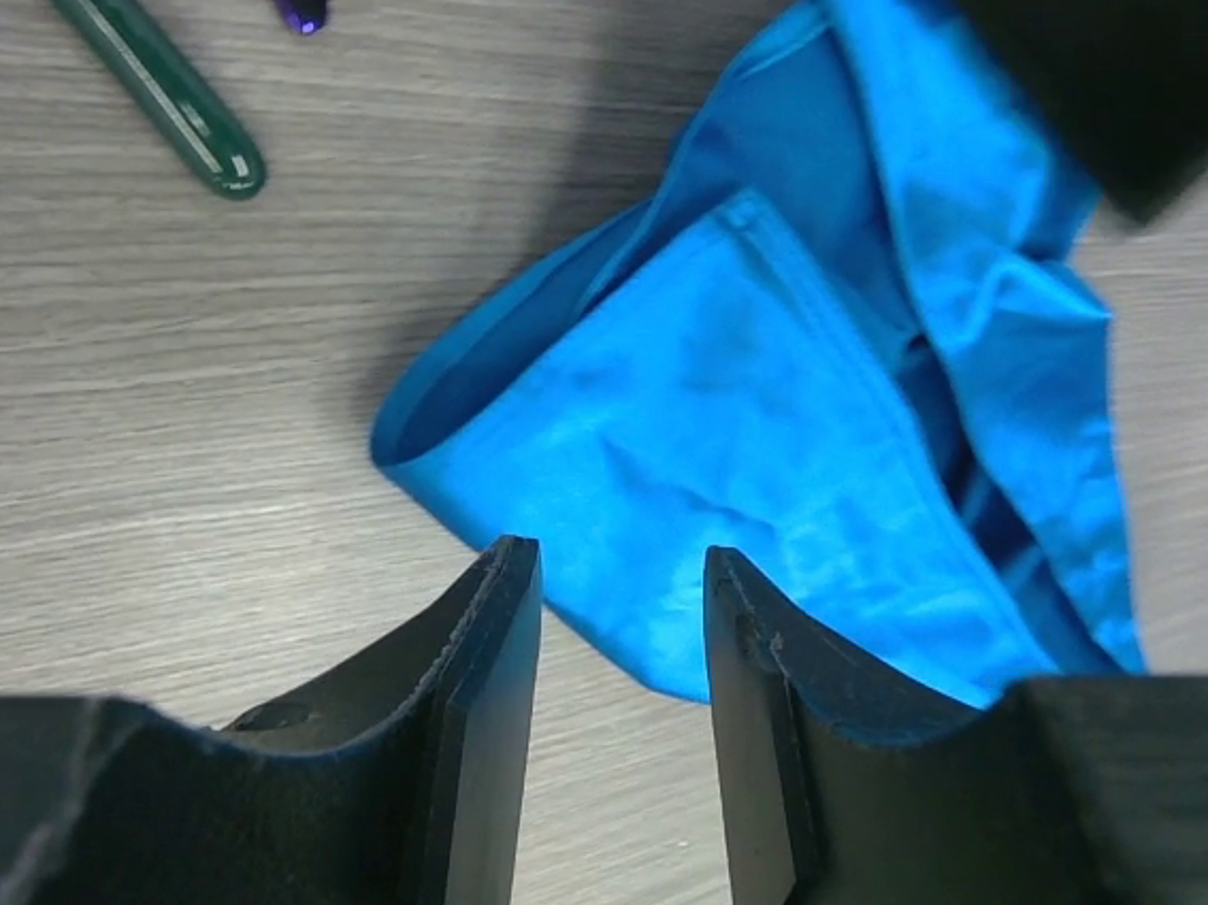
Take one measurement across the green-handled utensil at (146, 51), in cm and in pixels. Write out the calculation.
Real size ≈ 1.2 cm
Opposite edges: (118, 75), (164, 37)
Size in the image = √((164 − 118)² + (75 − 37)²) = 60 px
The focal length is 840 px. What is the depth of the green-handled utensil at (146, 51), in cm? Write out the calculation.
Depth = focal length × real size / size in the image = 840 × 1.2 / 60 = 16.8 cm
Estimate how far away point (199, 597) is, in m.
0.217
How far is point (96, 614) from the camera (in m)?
0.206
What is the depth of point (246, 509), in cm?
21.6
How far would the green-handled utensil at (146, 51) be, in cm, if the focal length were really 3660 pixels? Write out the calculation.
Depth = focal length × real size / size in the image = 3660 × 1.2 / 60 = 73.2 cm
